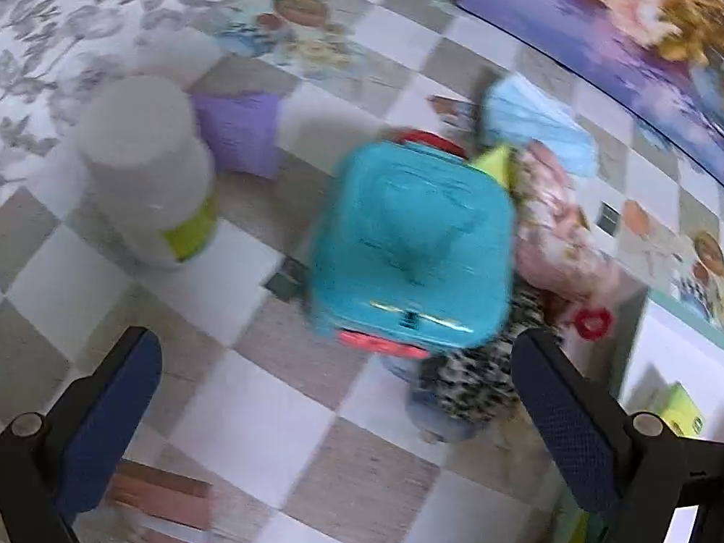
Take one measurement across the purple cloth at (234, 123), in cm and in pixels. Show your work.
Actual size ≈ 4.6 cm
Edges: (234, 170), (235, 96)
Size in pixels = √((235 − 234)² + (170 − 96)²) = 74 px
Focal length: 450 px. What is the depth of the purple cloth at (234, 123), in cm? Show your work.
Depth = focal length × actual size / size in pixels = 450 × 4.6 / 74 = 28.0 cm
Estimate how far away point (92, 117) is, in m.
0.162
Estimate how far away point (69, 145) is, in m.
0.269
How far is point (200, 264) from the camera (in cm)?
24.5
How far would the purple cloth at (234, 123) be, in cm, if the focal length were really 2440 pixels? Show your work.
Depth = focal length × actual size / size in pixels = 2440 × 4.6 / 74 = 151.7 cm
